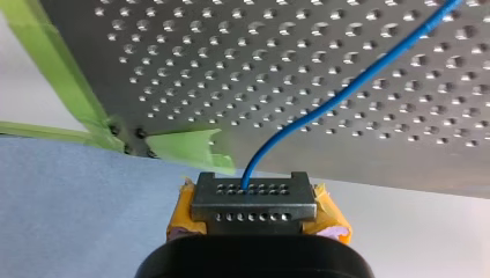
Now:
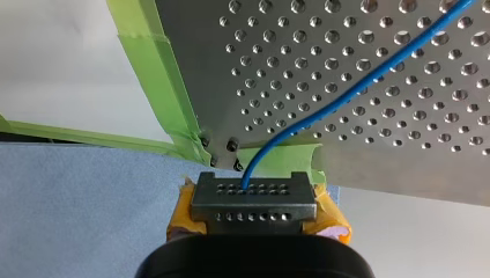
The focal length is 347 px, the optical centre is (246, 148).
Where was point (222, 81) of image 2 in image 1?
[115, 69]
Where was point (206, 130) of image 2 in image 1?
[114, 118]
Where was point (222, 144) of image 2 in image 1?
[131, 131]
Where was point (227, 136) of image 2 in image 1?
[133, 123]
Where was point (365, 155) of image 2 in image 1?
[259, 139]
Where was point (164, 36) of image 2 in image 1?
[51, 25]
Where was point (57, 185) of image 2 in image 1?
out of view
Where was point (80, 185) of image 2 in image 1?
[7, 177]
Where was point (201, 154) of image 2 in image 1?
[115, 142]
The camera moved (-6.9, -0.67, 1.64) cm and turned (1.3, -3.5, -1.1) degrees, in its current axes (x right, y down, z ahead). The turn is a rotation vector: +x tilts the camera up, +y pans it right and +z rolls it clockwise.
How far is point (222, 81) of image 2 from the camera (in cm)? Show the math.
In image 1: (115, 69)
Lens distortion: small
With the camera's turn undone = (115, 69) rotated by (-1.3, 3.5, 1.1) degrees = (141, 77)
Shift in x = 141 - 222 = -81 px
Pixels from centre = 141 - 246 = -105 px
Depth = (focal length * move right - pixels from centre * move ahead) / shift = (347 * (-6.9) - (-105) * 1.64) / (-81) = (-2394.3 - (-172.2)) / (-81) = -2222.1 / (-81) = 27.4 cm
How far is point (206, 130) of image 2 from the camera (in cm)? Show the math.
In image 1: (114, 118)
Lens distortion: small
With the camera's turn undone = (114, 118) rotated by (-1.3, 3.5, 1.1) degrees = (138, 124)
Shift in x = 138 - 206 = -68 px
Pixels from centre = 138 - 246 = -108 px
Depth = (focal length * move right - pixels from centre * move ahead) / shift = (347 * (-6.9) - (-108) * 1.64) / (-68) = (-2394.3 - (-177.12)) / (-68) = -2217.18 / (-68) = 32.6 cm
